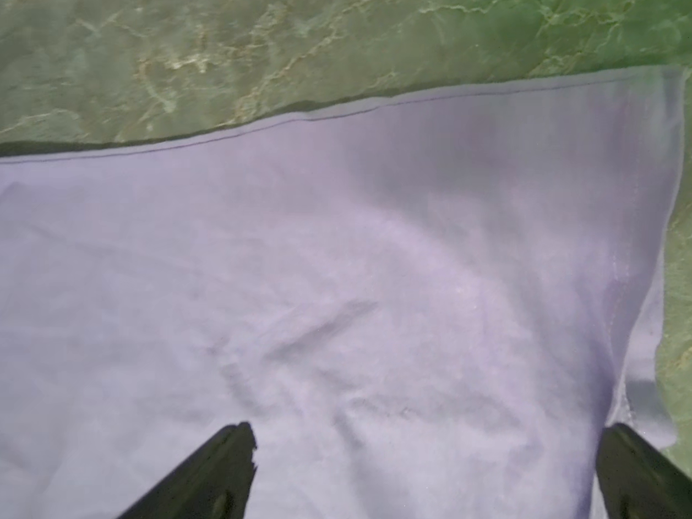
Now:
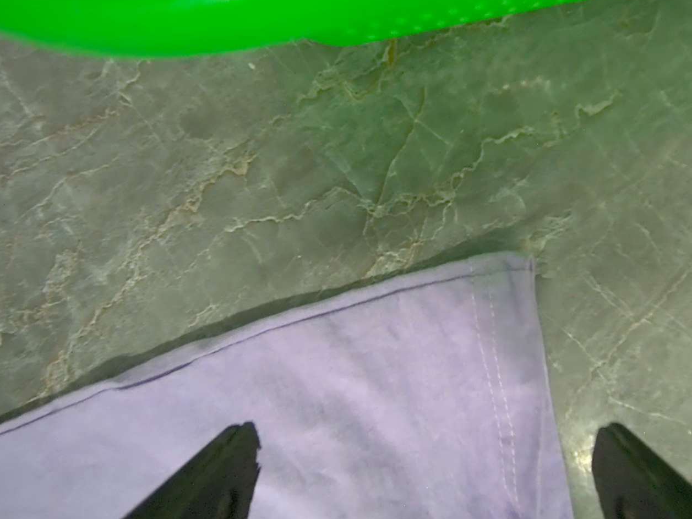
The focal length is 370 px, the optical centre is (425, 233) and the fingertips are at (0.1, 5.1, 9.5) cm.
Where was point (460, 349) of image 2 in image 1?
[600, 147]
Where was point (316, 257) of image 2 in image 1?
[491, 48]
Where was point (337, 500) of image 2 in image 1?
[468, 249]
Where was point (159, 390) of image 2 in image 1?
[342, 127]
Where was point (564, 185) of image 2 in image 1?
out of view
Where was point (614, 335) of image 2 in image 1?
out of view
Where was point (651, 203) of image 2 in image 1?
out of view
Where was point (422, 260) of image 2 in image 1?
[581, 69]
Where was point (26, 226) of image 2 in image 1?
out of view
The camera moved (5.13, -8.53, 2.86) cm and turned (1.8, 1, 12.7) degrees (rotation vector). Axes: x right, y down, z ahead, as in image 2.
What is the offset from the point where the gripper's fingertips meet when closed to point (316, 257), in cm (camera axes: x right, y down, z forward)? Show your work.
In image 1: (491, 48)
Lens distortion: small
Without the rotation = (491, 48) rotated by (-1.8, -1, -12.7) degrees = (443, 54)
Disparity in y = 54 - 257 = -203 px
Pixels from centre = 54 - 233 = -179 px
Depth = (focal length * move down - pixels from centre * move ahead) / disparity = (370 * (-8.53) - (-179) * 2.86) / (-203) = (-3156.1 - (-511.94)) / (-203) = -2644.16 / (-203) = 13.0 cm
Right of the camera = (x - centre x) * depth / focal length = (316 - 425) * 13.0 / 370 = -3.8 cm
Down from the camera = (y - centre y) * depth / focal length = (257 - 233) * 13.0 / 370 = 0.8 cm
Offset = (right, down, depth) - fingertips = (-3.8, 0.8, 13.0) - (0.1, 5.1, 9.5) = (-3.9, -4.3, 3.5) cm
If I closed now, would that point be between the fingertips? no
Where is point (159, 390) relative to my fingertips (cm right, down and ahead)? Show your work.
In image 1: (342, 127)
Lens distortion: small, but non-square pixels can throw off triangulation
Estimated depth ~ 14.8 cm
Right of the camera ~ -10.7 cm
Down from the camera ~ 5.9 cm
Offset = (right, down, depth) - fingertips = (-10.7, 5.9, 14.8) - (0.1, 5.1, 9.5) = (-10.8, 0.8, 5.3) cm
If I closed now, would that point be between the fingertips? no
